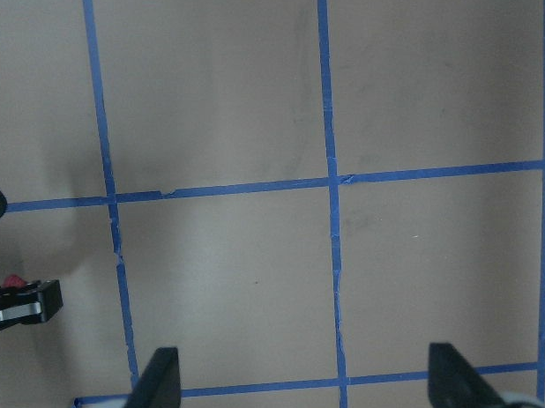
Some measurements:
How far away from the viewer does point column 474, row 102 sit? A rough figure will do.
In this image, the depth of point column 474, row 102 is roughly 442 mm.
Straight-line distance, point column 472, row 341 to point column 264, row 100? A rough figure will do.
The actual distance between point column 472, row 341 and point column 264, row 100 is close to 367 mm.
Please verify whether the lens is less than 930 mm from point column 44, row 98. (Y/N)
Y
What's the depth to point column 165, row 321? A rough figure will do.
Measured from the camera, point column 165, row 321 is 470 mm away.
